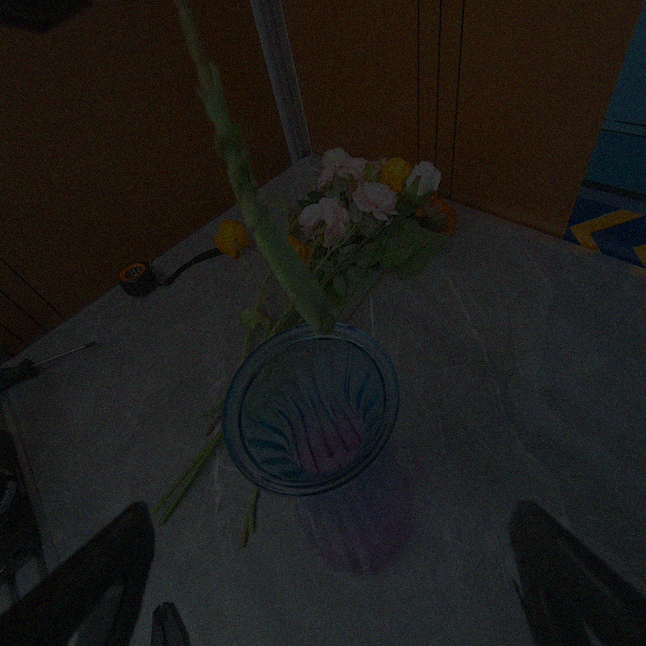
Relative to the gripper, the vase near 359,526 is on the right.
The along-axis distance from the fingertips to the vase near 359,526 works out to 11.1 cm.
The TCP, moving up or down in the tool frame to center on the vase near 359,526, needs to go 16.6 cm down.
